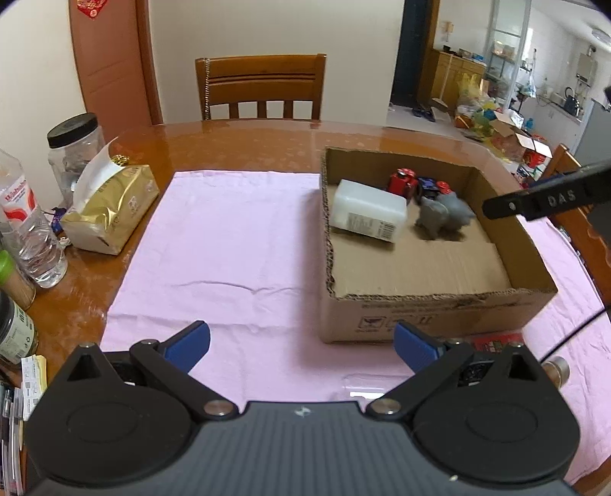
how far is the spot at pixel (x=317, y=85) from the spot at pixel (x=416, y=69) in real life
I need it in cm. Roughly 351 cm.
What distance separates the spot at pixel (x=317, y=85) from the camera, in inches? Roughly 29 in.
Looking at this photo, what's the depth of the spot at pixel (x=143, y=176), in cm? Roughly 34 cm.
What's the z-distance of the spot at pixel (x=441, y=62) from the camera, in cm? Roughly 265 cm.
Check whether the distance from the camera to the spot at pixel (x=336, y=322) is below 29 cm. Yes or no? Yes.
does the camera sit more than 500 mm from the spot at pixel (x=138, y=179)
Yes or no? No.
